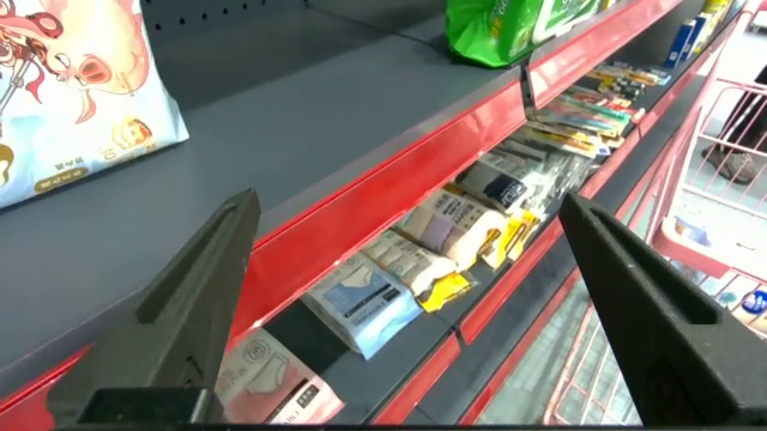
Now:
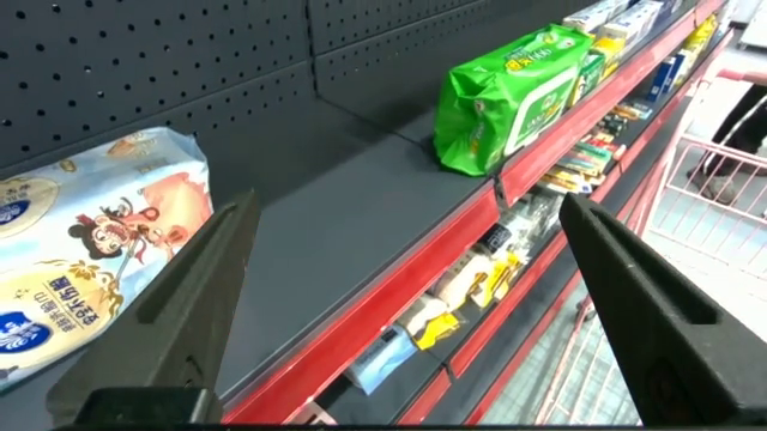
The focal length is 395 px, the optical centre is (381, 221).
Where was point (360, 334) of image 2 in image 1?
[353, 228]
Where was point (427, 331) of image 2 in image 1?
[433, 292]
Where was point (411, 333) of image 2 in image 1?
[416, 292]
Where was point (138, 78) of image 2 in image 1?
out of view
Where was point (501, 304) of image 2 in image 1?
[515, 266]
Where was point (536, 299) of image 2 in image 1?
[547, 275]
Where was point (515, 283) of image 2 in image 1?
[530, 244]
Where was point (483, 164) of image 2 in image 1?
[507, 51]
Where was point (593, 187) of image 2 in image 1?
[611, 149]
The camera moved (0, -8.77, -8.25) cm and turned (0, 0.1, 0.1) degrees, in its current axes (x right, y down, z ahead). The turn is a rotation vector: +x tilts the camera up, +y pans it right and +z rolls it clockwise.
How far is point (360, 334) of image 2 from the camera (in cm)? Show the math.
Match in image 1: (353, 228)
Lens distortion: small
Corrected for the turn = (353, 228) rotated by (0, -0.1, -0.1) degrees = (352, 228)
Parallax in y = 228 − 334 = -106 px
Pixels from centre = 228 − 221 = 7 px
Depth = (focal length × move down − pixels from centre × move ahead) ÷ parallax = (395 × (-8.77) − 7 × (-8.25)) ÷ (-106) = (-3464.15 − (-57.75)) ÷ (-106) = -3406.4 ÷ (-106) = 32.1 cm
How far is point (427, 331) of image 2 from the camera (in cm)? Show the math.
Match in image 1: (433, 292)
Lens distortion: small
Corrected for the turn = (433, 292) rotated by (0, -0.1, -0.1) degrees = (432, 292)
Parallax in y = 292 − 331 = -39 px
Pixels from centre = 292 − 221 = 71 px
Depth = (focal length × move down − pixels from centre × move ahead) ÷ parallax = (395 × (-8.77) − 71 × (-8.25)) ÷ (-39) = (-3464.15 − (-585.75)) ÷ (-39) = -2878.4 ÷ (-39) = 73.8 cm
